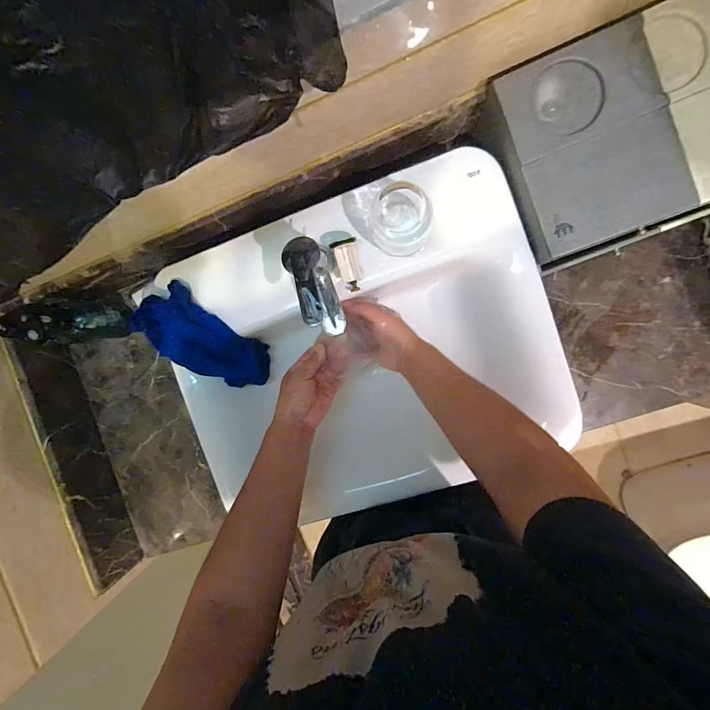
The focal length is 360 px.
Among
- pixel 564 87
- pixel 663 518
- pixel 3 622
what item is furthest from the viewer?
pixel 663 518

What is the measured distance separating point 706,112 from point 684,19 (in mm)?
105

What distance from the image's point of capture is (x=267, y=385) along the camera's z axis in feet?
1.971

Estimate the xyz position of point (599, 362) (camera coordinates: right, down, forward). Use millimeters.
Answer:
(383, 12, 558)

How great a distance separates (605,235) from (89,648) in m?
0.959

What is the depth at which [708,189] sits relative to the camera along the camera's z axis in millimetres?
409

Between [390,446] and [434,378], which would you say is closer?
[434,378]

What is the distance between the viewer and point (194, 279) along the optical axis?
20.59 inches

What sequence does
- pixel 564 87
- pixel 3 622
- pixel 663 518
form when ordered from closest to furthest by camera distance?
pixel 564 87 → pixel 3 622 → pixel 663 518

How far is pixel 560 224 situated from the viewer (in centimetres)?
42.9

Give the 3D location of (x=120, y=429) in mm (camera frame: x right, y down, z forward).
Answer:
(-449, 143, 682)

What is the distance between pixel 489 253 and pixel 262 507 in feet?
1.438

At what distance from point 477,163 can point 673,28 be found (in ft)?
0.771

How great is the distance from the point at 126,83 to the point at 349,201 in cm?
30.4

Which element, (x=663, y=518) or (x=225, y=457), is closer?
(x=225, y=457)

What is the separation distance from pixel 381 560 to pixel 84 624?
577 millimetres

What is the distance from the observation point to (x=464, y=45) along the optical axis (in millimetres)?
375

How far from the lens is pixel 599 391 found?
0.555 meters

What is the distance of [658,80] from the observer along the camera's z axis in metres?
0.403

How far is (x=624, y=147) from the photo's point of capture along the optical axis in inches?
16.20

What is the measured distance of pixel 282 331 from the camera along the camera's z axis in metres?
0.589

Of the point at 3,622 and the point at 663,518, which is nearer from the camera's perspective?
the point at 3,622

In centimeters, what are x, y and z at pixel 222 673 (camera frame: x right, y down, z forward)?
(-11.4, 27.4, 30.7)
